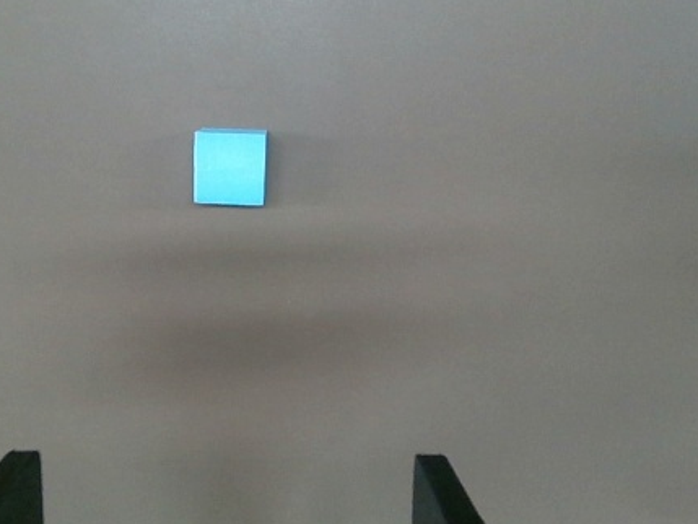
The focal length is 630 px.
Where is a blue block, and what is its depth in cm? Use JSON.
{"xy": [226, 155], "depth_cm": 53.3}
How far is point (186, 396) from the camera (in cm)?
64.4
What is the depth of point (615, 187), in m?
0.591
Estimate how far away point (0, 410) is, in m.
0.652
